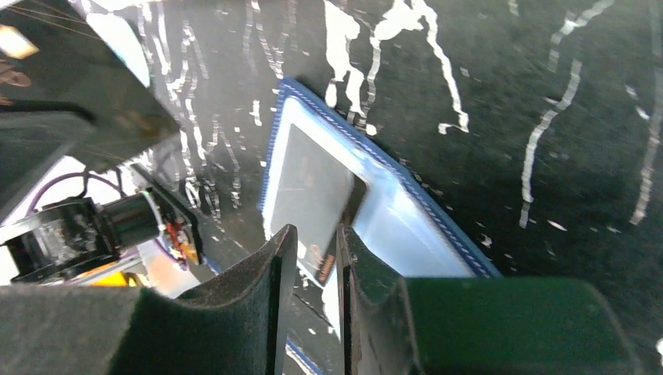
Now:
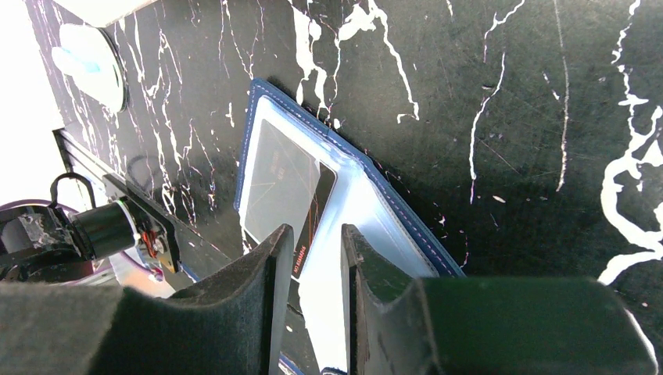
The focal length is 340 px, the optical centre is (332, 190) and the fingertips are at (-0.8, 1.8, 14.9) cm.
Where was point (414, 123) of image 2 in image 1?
[461, 135]
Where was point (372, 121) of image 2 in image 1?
[412, 130]
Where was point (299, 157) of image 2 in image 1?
[329, 164]
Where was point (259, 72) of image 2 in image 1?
[289, 70]
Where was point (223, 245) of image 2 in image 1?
[246, 243]
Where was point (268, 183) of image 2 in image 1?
[296, 188]
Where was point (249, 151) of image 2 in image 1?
[274, 152]
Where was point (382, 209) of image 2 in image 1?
[422, 224]
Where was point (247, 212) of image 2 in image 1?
[273, 215]
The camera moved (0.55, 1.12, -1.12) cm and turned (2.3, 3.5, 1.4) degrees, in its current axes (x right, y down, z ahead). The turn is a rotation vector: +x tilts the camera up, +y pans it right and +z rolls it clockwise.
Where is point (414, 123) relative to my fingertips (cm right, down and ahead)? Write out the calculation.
In image 1: (461, 135)
Lens distortion: small
With the camera's turn undone = (461, 135) rotated by (-2.3, -3.5, -1.4) degrees = (436, 147)
Shift in y = 147 - 123 = 24 px
Pixels from centre = 147 - 190 = -43 px
Depth = (focal length * move down - pixels from centre * move ahead) / shift = (340 * 1.12 - (-43) * (-1.12)) / 24 = (380.8 - 48.16) / 24 = 332.64 / 24 = 13.9 cm
Right of the camera = (x - centre x) * depth / focal length = (414 - 332) * 13.9 / 340 = 3.4 cm
Down from the camera = (y - centre y) * depth / focal length = (123 - 190) * 13.9 / 340 = -2.7 cm
Offset = (right, down, depth) - fingertips = (3.4, -2.7, 13.9) - (-0.8, 1.8, 14.9) = (4.2, -4.5, -1.0) cm
Between the fingers? no
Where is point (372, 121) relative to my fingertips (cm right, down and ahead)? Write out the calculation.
In image 1: (412, 130)
Lens distortion: small
With the camera's turn undone = (412, 130) rotated by (-2.3, -3.5, -1.4) degrees = (389, 143)
Shift in y = 143 - 121 = 22 px
Pixels from centre = 143 - 190 = -47 px
Depth = (focal length * move down - pixels from centre * move ahead) / shift = (340 * 1.12 - (-47) * (-1.12)) / 22 = (380.8 - 52.64) / 22 = 328.16 / 22 = 14.9 cm
Right of the camera = (x - centre x) * depth / focal length = (372 - 332) * 14.9 / 340 = 1.8 cm
Down from the camera = (y - centre y) * depth / focal length = (121 - 190) * 14.9 / 340 = -3.0 cm
Offset = (right, down, depth) - fingertips = (1.8, -3.0, 14.9) - (-0.8, 1.8, 14.9) = (2.6, -4.8, 0.0) cm
Between the fingers? no
